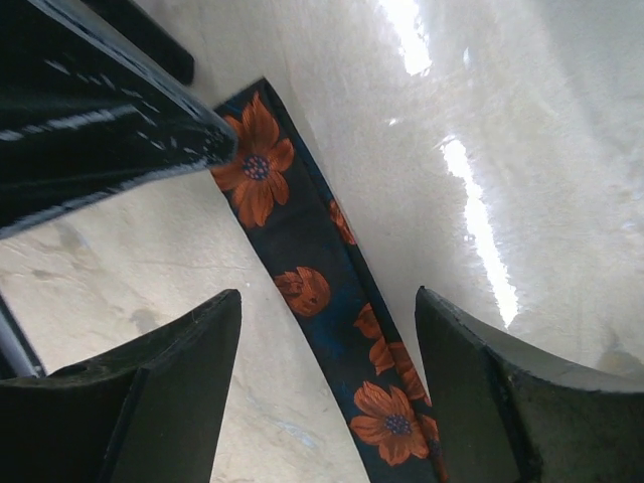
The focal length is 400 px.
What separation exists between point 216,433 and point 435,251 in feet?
0.349

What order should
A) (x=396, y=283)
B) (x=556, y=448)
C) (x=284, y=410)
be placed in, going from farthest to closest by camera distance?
(x=284, y=410)
(x=396, y=283)
(x=556, y=448)

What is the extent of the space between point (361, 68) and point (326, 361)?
0.395ft

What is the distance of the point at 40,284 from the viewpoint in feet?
0.659

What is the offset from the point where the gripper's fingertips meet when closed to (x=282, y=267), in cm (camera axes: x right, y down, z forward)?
(-1.8, -1.0, 1.1)

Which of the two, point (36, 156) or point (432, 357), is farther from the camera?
point (432, 357)

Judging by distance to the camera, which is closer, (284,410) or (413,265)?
(413,265)

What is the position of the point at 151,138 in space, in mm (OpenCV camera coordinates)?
(-50, -31, 111)

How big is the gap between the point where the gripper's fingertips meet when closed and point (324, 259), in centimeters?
1.7

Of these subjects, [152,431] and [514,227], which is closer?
[152,431]

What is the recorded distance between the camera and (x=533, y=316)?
0.166m

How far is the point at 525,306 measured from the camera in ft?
0.544

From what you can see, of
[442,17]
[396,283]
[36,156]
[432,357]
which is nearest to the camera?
[36,156]

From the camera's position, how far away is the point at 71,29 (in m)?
0.084

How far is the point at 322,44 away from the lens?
0.503ft

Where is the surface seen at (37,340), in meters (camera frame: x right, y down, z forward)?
(-0.157, 0.050, 0.210)

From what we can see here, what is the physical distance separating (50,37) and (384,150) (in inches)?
4.40

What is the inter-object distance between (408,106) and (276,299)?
0.330 feet

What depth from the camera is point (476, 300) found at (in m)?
0.168

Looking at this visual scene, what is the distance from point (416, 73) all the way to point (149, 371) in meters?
0.136

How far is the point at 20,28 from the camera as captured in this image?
7.9 centimetres

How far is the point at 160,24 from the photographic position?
0.526 feet

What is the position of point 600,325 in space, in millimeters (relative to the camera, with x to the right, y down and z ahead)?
(113, 32, 163)

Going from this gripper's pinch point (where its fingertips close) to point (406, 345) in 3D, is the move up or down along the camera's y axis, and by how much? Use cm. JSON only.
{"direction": "down", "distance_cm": 2.6}

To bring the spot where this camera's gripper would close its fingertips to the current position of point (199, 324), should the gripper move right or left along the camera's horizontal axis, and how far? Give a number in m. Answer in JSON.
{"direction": "left", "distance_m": 0.033}

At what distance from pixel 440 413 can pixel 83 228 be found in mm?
178

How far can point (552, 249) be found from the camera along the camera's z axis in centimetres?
15.9
